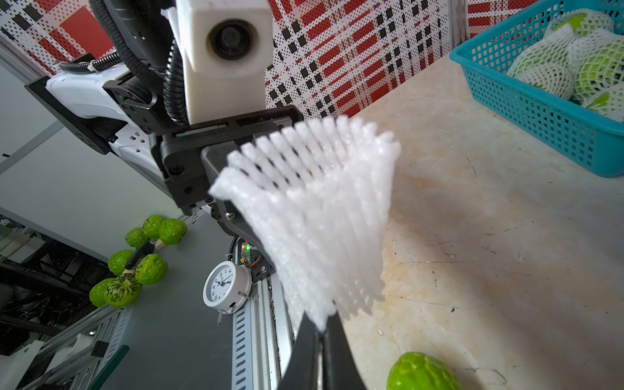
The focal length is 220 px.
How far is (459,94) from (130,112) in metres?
0.634

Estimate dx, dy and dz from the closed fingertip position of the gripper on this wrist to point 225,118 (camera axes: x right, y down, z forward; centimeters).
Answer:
(-6.0, -9.6, 5.0)

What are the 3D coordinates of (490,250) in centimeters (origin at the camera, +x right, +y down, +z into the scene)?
(24.0, 7.5, 29.8)

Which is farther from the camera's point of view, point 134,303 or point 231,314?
point 134,303

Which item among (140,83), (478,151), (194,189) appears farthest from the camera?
(478,151)

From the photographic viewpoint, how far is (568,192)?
0.977 feet

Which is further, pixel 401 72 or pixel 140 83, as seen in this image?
pixel 401 72

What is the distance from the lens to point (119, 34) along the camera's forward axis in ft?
0.500

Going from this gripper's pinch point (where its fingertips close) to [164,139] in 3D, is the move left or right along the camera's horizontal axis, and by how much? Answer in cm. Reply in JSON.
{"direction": "left", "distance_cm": 8.8}

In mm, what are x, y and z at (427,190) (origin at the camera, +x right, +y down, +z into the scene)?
(208, -1, 400)

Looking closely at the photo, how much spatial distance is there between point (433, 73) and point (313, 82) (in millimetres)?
350

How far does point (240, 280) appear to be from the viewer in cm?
42.0

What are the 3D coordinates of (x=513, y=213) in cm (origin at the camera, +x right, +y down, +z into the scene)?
(28.6, 2.9, 31.3)

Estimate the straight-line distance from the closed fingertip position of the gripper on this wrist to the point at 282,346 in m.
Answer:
0.312

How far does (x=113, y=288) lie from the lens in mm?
557

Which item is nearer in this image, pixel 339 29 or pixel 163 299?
pixel 163 299

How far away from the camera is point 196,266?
1.872 ft

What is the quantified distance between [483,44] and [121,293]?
1.003 metres

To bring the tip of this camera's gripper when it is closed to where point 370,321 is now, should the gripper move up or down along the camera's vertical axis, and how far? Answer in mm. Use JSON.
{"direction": "down", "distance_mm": 122}

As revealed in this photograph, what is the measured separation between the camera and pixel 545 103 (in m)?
0.278

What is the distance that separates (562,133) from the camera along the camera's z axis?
30.0 centimetres

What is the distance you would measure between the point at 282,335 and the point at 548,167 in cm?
48.0

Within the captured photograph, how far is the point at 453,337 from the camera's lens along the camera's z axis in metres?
0.260

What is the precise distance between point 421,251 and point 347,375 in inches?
12.73

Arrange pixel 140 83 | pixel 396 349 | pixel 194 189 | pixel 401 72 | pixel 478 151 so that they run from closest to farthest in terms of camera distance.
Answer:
pixel 194 189 → pixel 140 83 → pixel 396 349 → pixel 478 151 → pixel 401 72

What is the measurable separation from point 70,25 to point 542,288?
0.921 meters

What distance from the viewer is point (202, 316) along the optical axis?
459 mm
